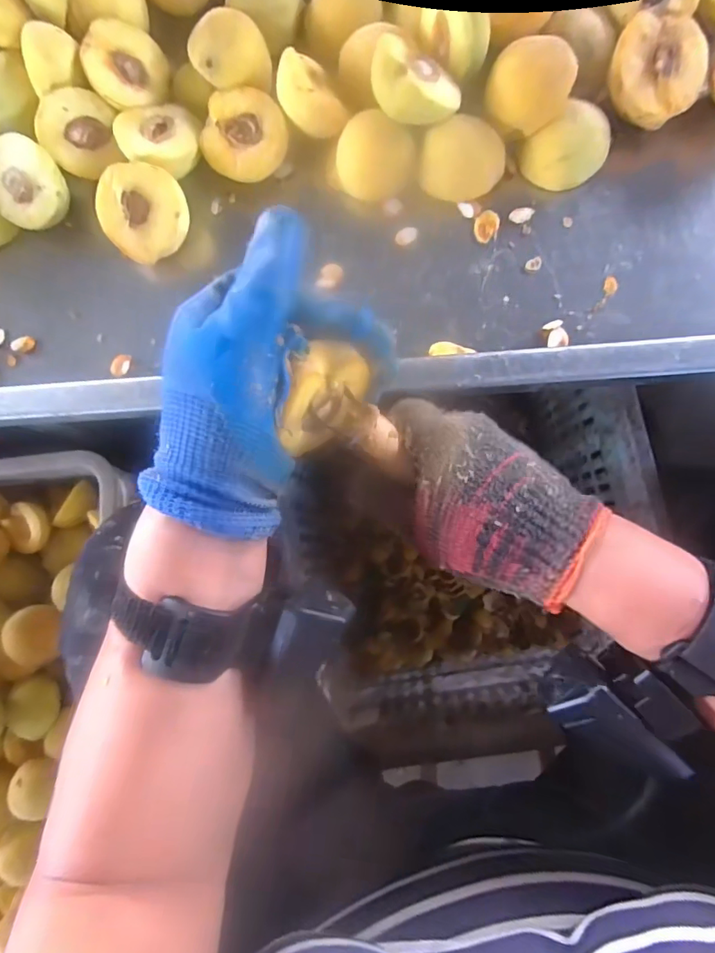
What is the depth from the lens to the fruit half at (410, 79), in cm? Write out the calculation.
Edge pixels: (400, 36), (400, 124)
Actual size across the view: about 5.9 cm
Size in pixels = 124 - 36 = 88 px
Focal length: about 500 px
Depth = focal length * actual size / size in pixels = 500 * 5.9 / 88 = 33.5 cm
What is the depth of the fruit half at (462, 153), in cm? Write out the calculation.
Edge pixels: (462, 114), (462, 203)
Actual size across the view: about 6.2 cm
Size in pixels = 203 - 114 = 89 px
Depth = focal length * actual size / size in pixels = 500 * 6.2 / 89 = 34.8 cm
